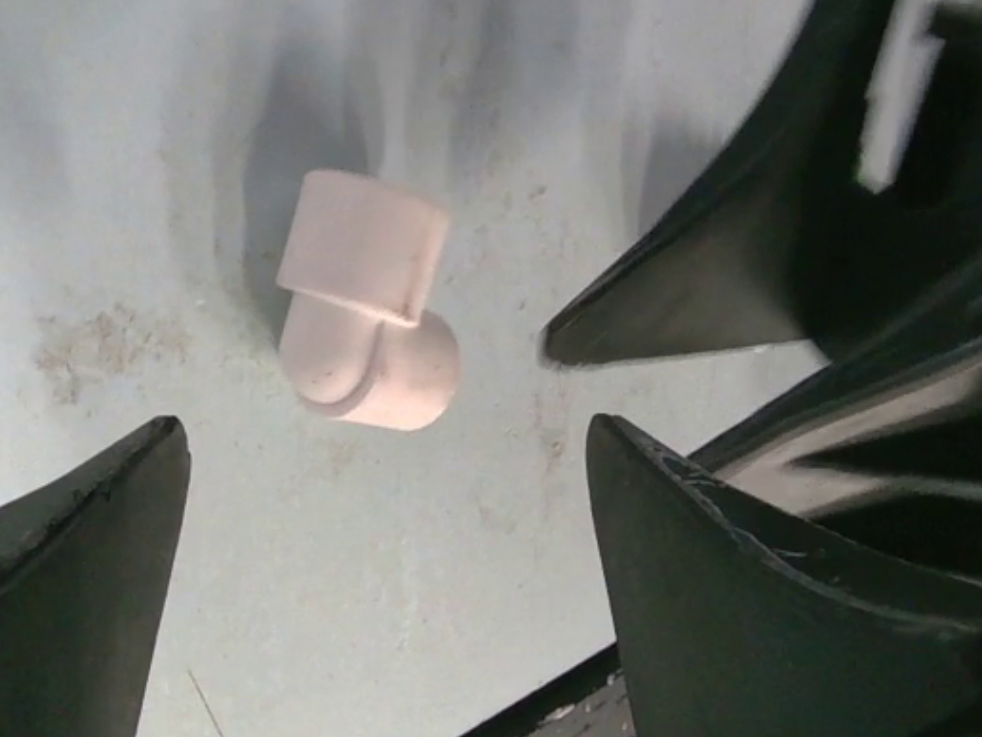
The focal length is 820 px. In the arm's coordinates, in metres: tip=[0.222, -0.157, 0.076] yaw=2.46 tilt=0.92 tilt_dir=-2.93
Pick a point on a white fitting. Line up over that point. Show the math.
White fitting: at (368, 347)
Where the gripper would land: (202, 359)
Error right in the picture ≈ 0.028 m
Error up in the picture ≈ 0.005 m
Picture right, in the arm's axes = (cos(yaw), sin(yaw)) = (cos(2.46), sin(2.46)) = (-0.777, 0.630)
Picture up, in the arm's axes = (-sin(yaw), cos(yaw)) = (-0.630, -0.777)
Move = error right · picture right + error up · picture up = 0.028 · (-0.777, 0.630) + 0.005 · (-0.630, -0.777) = (-0.025, 0.014) m
Target = tip + move = (0.222, -0.157) + (-0.025, 0.014) = (0.197, -0.143) m
Distance to move = √((-0.025)² + 0.014²) = 0.029 m
Already lined up (within 0.02 m)? 0.029 ≥ 0.02, so no
